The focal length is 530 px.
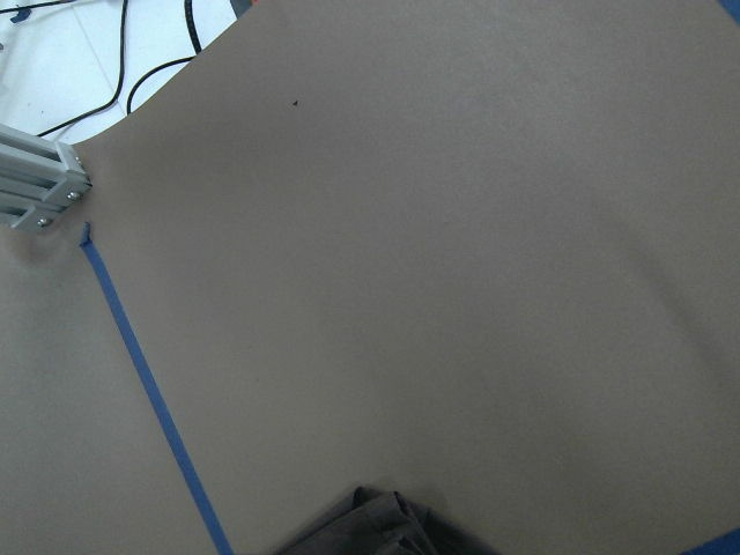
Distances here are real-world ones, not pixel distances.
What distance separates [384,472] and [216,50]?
29.6 centimetres

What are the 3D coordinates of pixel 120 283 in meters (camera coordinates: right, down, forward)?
(-0.177, 0.006, 0.378)

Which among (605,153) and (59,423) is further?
(59,423)

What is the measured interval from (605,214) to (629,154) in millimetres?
33

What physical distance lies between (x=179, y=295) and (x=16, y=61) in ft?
1.41

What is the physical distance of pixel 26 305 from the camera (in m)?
0.41

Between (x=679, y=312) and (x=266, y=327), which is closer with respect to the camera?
(x=679, y=312)

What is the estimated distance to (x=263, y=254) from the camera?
341 millimetres

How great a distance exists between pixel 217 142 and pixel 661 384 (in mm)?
300

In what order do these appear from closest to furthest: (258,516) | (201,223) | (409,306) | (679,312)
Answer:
(679,312) < (409,306) < (258,516) < (201,223)

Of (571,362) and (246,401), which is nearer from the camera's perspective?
(571,362)

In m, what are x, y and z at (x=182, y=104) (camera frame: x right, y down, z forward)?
(-0.132, -0.119, 0.373)

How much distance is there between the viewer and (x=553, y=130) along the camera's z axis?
0.939ft

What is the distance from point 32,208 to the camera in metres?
0.37

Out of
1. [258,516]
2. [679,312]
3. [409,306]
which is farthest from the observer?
[258,516]

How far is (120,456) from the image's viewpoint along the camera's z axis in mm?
366

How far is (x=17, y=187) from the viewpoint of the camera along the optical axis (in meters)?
0.35

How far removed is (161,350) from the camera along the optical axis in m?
0.36

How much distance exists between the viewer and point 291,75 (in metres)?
0.34

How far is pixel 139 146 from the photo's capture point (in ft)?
1.25

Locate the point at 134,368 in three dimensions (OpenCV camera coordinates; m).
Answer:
(-0.163, 0.064, 0.368)

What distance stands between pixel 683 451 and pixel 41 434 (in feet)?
1.37

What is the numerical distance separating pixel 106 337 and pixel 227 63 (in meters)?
0.21
